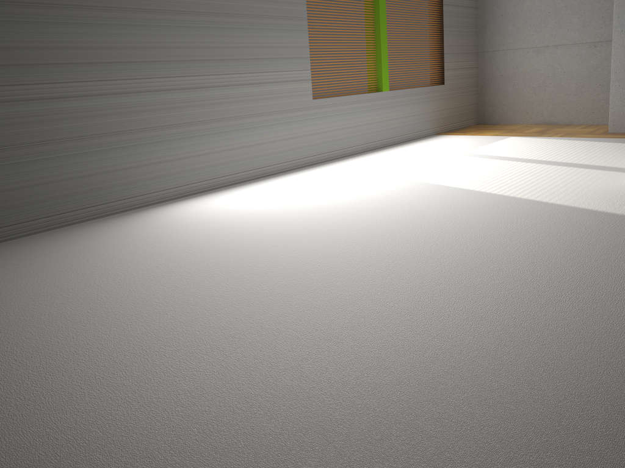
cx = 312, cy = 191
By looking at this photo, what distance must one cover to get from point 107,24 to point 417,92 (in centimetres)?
426

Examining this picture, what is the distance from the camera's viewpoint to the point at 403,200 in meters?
3.78

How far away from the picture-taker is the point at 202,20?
4391mm

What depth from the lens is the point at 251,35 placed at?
15.7 feet

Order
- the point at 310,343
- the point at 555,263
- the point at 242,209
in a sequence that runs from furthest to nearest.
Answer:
the point at 242,209
the point at 555,263
the point at 310,343

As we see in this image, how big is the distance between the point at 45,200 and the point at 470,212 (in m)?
2.75

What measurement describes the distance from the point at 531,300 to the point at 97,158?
3.02 meters

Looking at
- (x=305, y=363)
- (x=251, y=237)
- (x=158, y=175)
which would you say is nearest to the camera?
(x=305, y=363)

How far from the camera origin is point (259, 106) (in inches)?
194

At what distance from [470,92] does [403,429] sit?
740 cm

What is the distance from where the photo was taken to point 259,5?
4.83 metres

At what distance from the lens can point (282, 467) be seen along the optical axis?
1.25 metres

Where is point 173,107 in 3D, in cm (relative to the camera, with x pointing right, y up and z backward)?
(-110, 66, -425)

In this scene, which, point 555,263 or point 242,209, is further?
point 242,209

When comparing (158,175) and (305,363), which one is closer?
(305,363)

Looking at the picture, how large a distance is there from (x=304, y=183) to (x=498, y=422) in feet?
11.1

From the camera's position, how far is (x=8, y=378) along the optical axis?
5.71ft

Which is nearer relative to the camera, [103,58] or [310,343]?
[310,343]

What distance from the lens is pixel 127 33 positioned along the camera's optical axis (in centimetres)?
391

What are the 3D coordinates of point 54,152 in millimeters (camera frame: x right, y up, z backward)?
(-1715, 259, -3589)

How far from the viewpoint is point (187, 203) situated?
4.15 metres

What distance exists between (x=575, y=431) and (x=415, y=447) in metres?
0.39

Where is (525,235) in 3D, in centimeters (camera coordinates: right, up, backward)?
(111, -23, -282)
